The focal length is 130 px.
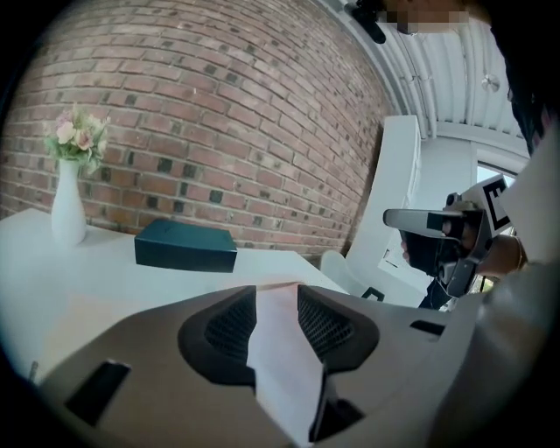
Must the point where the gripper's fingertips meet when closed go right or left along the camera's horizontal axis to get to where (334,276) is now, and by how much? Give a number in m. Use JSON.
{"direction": "right", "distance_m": 0.322}

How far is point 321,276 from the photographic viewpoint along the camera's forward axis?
0.482m

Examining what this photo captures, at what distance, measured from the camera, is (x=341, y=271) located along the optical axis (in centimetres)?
74.6

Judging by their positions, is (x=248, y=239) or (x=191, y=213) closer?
(x=191, y=213)

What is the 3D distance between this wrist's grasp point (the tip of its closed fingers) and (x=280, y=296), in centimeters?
23.1

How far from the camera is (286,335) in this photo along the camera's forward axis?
0.200m

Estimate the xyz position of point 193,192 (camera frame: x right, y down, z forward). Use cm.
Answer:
(-27.3, -9.6, 38.2)

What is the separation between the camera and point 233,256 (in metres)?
0.326

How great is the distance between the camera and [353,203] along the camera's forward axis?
3.002 feet

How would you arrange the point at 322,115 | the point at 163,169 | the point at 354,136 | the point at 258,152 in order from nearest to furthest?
the point at 163,169 < the point at 258,152 < the point at 322,115 < the point at 354,136

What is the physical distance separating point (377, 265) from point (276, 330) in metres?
0.911

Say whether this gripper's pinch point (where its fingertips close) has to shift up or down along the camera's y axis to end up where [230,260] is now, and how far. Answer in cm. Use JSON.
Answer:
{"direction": "down", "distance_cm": 4.7}

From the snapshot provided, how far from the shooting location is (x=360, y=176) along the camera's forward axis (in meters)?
0.867

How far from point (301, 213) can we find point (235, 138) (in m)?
0.443

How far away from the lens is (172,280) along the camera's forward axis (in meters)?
0.231

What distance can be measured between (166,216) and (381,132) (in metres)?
1.655

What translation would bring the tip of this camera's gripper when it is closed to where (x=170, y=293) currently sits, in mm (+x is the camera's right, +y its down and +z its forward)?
(-220, 88, 88)

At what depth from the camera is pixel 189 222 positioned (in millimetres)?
401

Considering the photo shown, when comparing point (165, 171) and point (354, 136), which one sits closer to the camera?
point (165, 171)

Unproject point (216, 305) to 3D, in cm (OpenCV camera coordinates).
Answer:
(-3.7, 5.1, 6.8)

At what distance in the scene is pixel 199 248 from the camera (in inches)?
10.91

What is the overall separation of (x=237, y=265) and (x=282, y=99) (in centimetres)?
64.5

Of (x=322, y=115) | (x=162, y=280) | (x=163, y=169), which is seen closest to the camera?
(x=162, y=280)

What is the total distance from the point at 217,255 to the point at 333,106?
88.2 cm

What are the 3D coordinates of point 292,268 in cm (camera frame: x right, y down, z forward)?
(5.5, 17.7, 48.5)

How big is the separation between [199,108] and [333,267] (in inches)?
37.21
